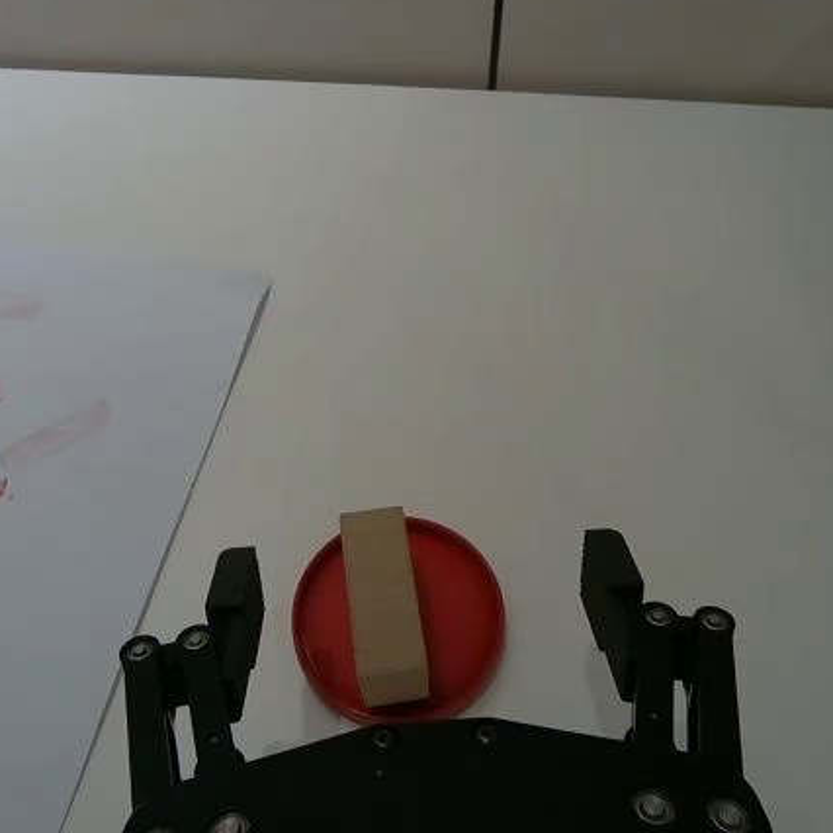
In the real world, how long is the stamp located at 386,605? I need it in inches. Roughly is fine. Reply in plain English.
The maximum extent of the stamp located at 386,605 is roughly 2 inches.
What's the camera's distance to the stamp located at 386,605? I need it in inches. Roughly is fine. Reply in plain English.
Measured from the camera, the stamp located at 386,605 is 8 inches away.
